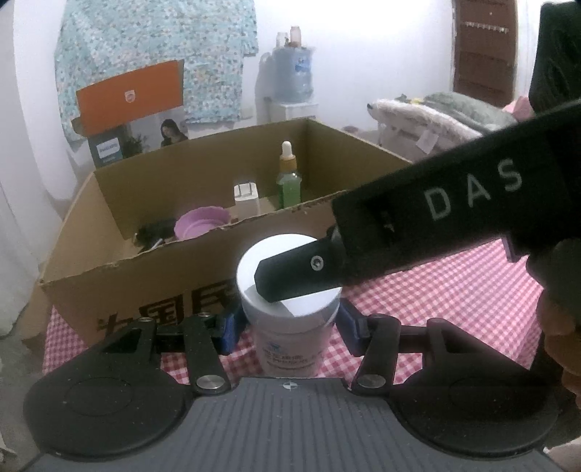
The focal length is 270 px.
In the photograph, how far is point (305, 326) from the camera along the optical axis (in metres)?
0.104

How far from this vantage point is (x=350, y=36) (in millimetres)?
1617

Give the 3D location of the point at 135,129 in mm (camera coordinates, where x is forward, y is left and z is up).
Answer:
(902, 640, 447)

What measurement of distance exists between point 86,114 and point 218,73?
999mm

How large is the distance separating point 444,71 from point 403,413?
3.136 meters

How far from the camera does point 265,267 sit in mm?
102

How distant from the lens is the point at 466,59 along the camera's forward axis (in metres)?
1.911

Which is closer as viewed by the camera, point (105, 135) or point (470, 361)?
point (470, 361)

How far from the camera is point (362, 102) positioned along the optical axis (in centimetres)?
198.3

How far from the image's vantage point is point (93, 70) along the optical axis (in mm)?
1062

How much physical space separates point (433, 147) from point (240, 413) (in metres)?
0.738

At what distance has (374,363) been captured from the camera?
0.233 feet

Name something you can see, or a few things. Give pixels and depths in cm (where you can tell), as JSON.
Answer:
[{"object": "white-lidded jar", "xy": [291, 320], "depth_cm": 10.0}, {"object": "water dispenser", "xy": [292, 76]}, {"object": "red-and-white checked cloth", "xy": [436, 309], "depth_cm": 22.8}, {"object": "cardboard box", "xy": [109, 287], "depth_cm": 13.8}]

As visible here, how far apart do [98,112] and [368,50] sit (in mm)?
1950

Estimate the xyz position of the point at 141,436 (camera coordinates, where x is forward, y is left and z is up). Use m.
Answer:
(0.037, 0.030, -0.039)

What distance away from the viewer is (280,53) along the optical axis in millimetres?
1435

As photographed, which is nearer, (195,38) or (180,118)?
(180,118)
